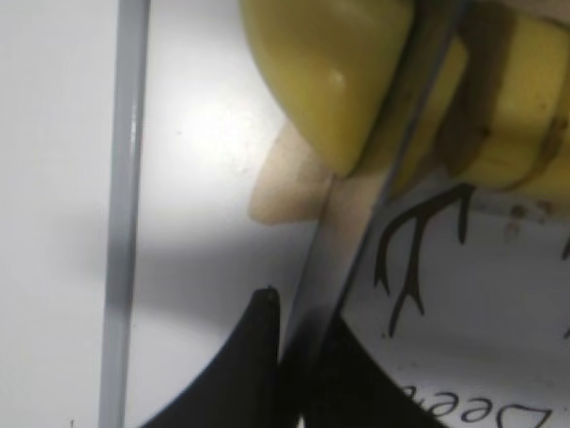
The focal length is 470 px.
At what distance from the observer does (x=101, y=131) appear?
0.121 metres

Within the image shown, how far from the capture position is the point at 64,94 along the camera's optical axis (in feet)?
0.395

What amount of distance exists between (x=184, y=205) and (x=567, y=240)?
0.096 m

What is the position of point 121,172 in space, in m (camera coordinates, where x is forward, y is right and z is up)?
(0.121, -0.042, 0.011)

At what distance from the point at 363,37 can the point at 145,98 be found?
58 mm

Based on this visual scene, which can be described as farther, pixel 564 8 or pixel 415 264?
pixel 415 264

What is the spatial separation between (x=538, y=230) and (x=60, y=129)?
12.3 centimetres

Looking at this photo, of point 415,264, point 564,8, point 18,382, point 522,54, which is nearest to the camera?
point 522,54

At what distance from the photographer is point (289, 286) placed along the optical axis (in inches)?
5.02

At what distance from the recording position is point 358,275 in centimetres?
12.5

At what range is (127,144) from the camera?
0.389 ft

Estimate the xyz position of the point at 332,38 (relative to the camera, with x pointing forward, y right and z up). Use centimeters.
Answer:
(8.2, 0.8, 3.1)

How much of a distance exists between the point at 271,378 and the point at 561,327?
85 millimetres

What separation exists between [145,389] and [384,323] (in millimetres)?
71

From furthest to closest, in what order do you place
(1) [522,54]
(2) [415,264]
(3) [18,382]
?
(3) [18,382]
(2) [415,264]
(1) [522,54]

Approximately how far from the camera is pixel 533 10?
0.103 metres

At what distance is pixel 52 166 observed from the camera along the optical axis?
0.127 m

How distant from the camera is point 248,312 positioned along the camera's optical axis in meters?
0.103

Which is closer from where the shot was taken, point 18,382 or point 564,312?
point 564,312

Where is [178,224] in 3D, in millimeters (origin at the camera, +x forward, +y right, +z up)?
(124, -28, -3)

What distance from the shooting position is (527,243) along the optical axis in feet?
0.394
